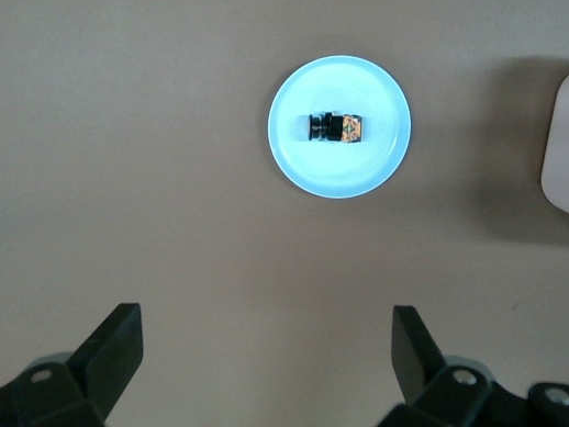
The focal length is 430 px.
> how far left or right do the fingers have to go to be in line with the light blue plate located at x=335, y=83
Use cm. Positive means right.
+6.4
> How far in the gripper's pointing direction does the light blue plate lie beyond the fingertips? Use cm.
40.6
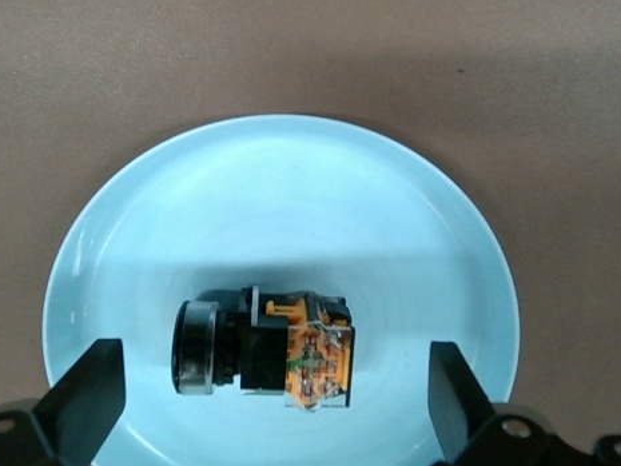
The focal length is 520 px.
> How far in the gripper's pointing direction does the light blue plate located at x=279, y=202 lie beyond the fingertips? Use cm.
4.4
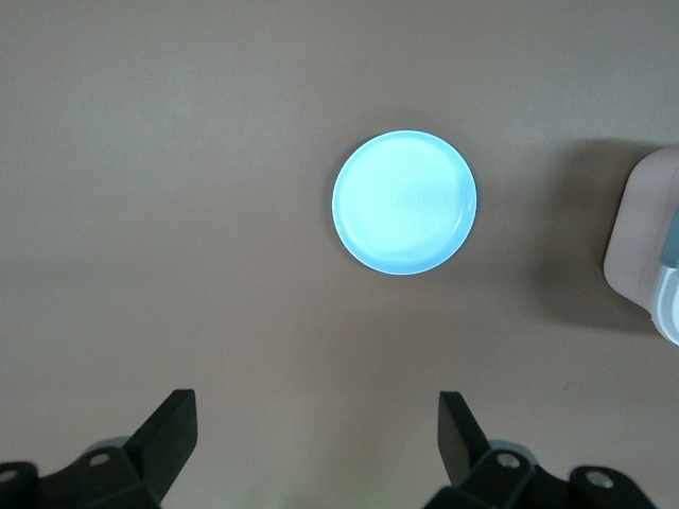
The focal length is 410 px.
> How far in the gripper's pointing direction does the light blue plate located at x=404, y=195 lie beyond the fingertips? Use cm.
38.6
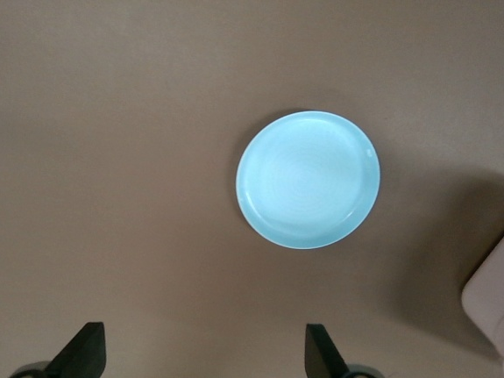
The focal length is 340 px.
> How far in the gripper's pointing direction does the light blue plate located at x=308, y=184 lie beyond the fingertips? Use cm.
30.3
